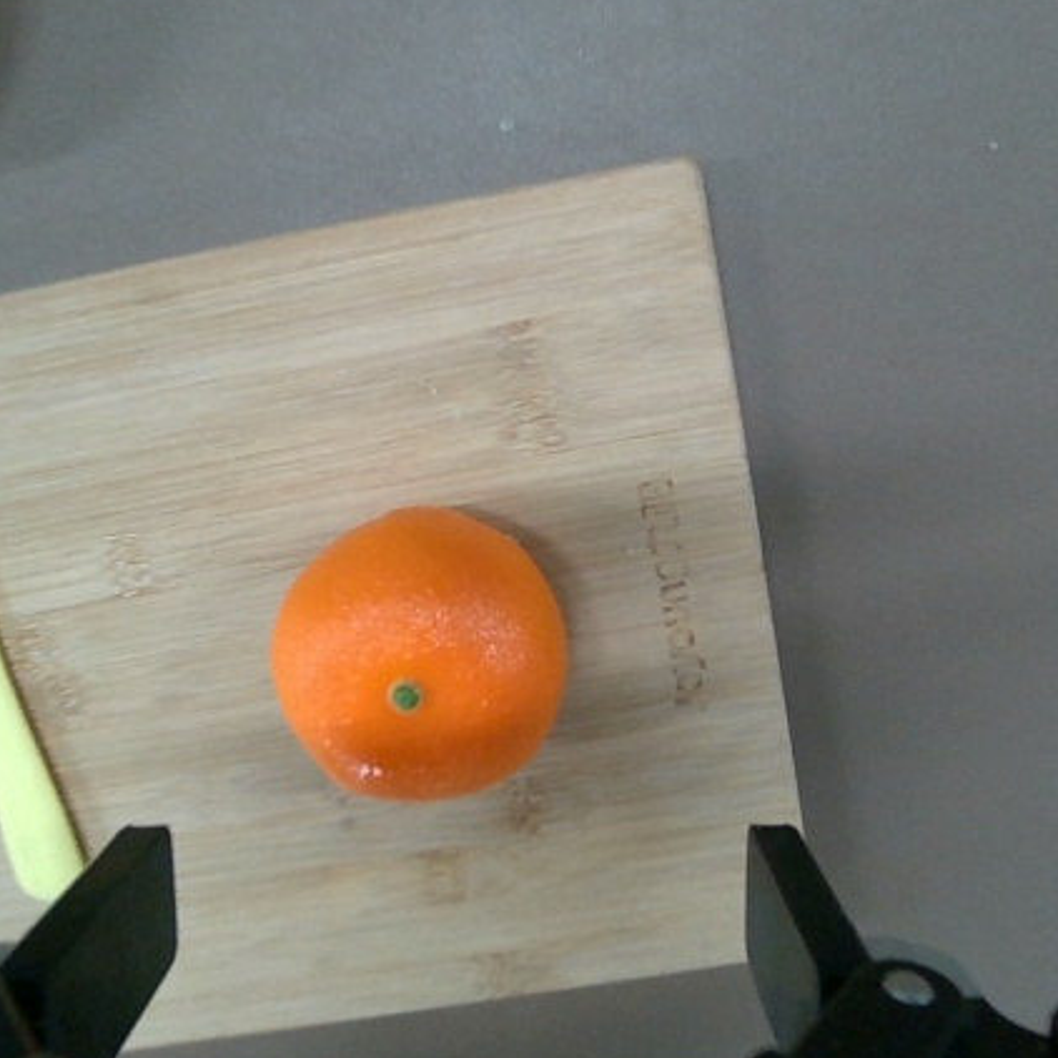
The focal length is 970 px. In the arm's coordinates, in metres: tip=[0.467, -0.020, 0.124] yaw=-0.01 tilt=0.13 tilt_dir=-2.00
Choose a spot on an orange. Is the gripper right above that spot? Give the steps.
Orange: at (419, 643)
Where the gripper would land: (496, 681)
Offset right in the picture ~ -0.018 m
Offset up in the picture ~ 0.011 m
Picture right, in the arm's axes = (cos(yaw), sin(yaw)) = (cos(-0.01), sin(-0.01)) = (1.000, -0.010)
Picture up, in the arm's axes = (-sin(yaw), cos(yaw)) = (0.010, 1.000)
Move = offset right * picture right + offset up * picture up = -0.018 * (1.000, -0.010) + 0.011 * (0.010, 1.000) = (-0.018, 0.011) m
Goal = tip + move = (0.467, -0.020) + (-0.018, 0.011) = (0.449, -0.009) m
Length of the move = sqrt((-0.018)**2 + 0.011**2) = 0.021 m
Lined up (within 0.02 m)? 0.021 >= 0.02, so no
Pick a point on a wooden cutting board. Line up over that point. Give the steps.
Wooden cutting board: at (169, 429)
Where the gripper would land: (496, 681)
Offset right in the picture ~ -0.096 m
Offset up in the picture ~ 0.053 m
Picture right, in the arm's axes = (cos(yaw), sin(yaw)) = (cos(-0.01), sin(-0.01)) = (1.000, -0.010)
Picture up, in the arm's axes = (-sin(yaw), cos(yaw)) = (0.010, 1.000)
Move = offset right * picture right + offset up * picture up = -0.096 * (1.000, -0.010) + 0.053 * (0.010, 1.000) = (-0.095, 0.054) m
Goal = tip + move = (0.467, -0.020) + (-0.095, 0.054) = (0.372, 0.034) m
Length of the move = sqrt((-0.095)**2 + 0.054**2) = 0.109 m
Lined up to begin with (within 0.02 m)? 0.109 >= 0.02, so no
